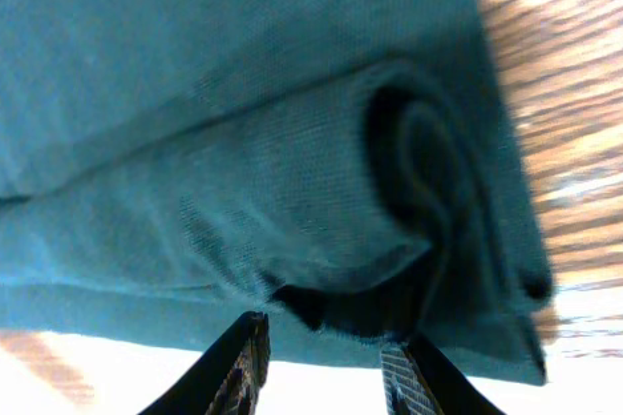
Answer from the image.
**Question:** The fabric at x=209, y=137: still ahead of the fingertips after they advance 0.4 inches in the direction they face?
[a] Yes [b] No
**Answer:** a

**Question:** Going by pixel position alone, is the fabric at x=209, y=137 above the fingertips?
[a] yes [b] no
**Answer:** a

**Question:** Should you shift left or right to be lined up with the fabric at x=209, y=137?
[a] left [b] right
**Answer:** a

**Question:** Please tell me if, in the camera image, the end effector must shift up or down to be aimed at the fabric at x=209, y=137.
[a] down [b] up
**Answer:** b

